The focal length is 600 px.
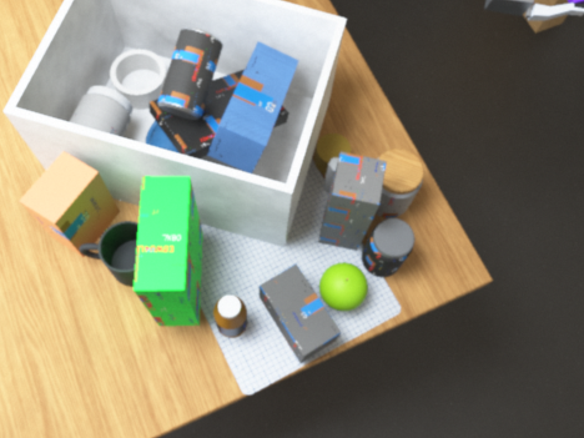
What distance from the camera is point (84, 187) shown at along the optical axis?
2.803ft

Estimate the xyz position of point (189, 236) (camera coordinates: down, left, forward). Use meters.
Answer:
(0.023, 0.134, 0.791)

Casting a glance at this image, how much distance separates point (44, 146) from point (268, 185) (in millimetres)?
348

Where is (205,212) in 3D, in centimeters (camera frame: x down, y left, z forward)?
(-1.0, 13.6, 95.1)

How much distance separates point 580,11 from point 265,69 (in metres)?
0.456

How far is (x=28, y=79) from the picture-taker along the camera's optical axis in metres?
0.833

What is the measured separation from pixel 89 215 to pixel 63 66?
0.744ft

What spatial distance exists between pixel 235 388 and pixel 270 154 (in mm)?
399

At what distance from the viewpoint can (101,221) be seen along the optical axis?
0.961 m

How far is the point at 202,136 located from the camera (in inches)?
36.24

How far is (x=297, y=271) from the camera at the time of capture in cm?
90.8

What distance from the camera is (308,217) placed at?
101.9 cm

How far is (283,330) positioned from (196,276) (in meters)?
0.152

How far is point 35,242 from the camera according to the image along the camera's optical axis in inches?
38.47

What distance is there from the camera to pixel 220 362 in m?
0.924

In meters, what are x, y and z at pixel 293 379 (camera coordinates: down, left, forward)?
(0.429, -0.005, 1.614)

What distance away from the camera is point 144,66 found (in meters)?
1.096
